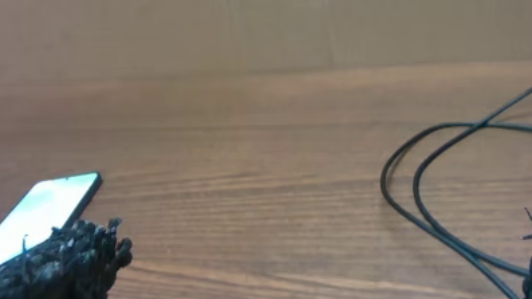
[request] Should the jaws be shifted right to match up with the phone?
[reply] no
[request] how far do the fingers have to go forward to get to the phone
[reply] 25.8 centimetres from the fingertips.
